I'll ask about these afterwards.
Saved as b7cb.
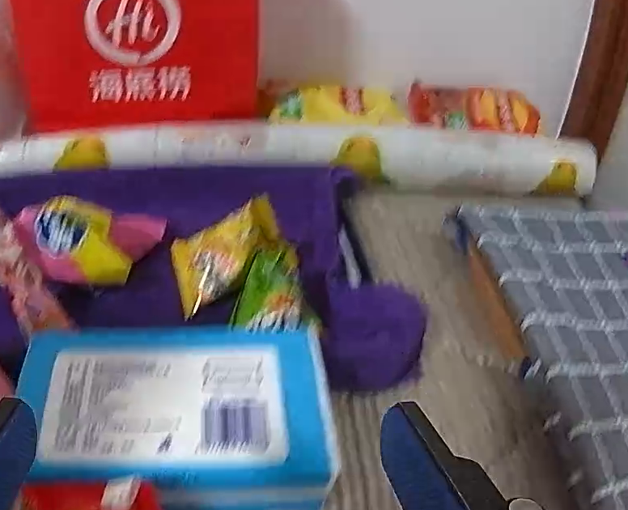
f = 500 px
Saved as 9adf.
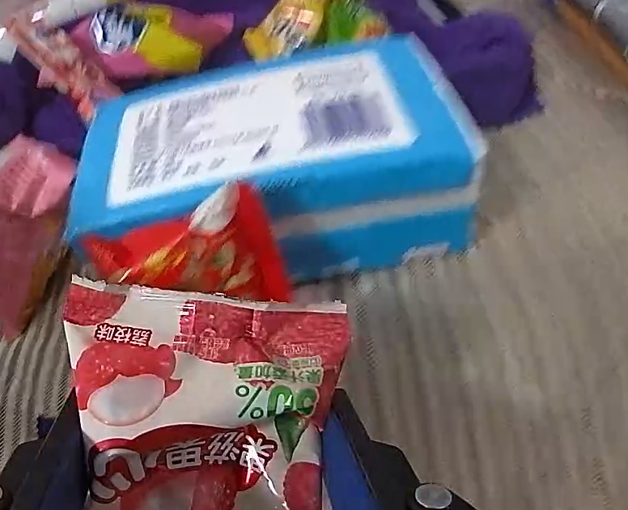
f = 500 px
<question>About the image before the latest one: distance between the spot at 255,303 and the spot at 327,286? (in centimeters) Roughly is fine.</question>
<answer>6</answer>
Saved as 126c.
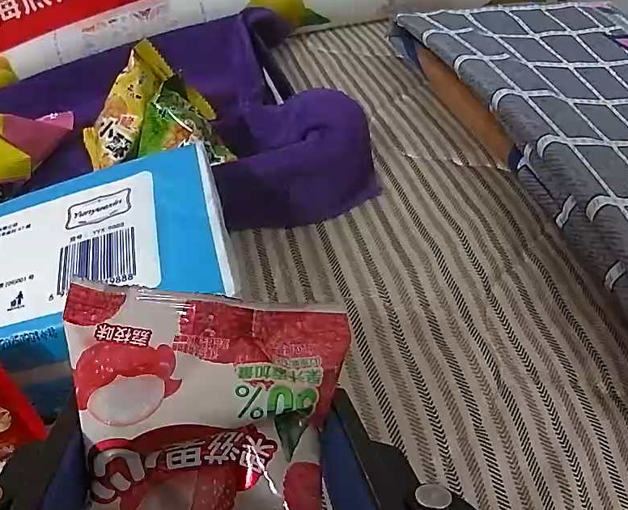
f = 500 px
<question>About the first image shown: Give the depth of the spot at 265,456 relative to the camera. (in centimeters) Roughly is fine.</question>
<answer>21</answer>
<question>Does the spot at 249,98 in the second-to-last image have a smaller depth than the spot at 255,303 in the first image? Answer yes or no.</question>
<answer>Yes.</answer>
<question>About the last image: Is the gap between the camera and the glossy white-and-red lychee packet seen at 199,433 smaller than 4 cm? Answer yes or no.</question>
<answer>No.</answer>
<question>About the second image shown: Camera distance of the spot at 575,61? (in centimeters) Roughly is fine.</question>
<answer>29</answer>
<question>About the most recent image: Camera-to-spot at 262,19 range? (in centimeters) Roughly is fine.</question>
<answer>35</answer>
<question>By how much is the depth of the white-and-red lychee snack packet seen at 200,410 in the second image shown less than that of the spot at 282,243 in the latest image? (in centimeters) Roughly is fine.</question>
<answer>14</answer>
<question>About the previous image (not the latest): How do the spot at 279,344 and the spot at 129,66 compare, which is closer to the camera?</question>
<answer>spot at 279,344</answer>
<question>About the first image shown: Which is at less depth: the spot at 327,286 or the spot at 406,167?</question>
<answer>spot at 327,286</answer>
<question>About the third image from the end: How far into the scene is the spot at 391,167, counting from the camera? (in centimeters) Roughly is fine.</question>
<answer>46</answer>
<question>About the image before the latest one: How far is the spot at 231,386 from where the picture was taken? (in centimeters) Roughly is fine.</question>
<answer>10</answer>
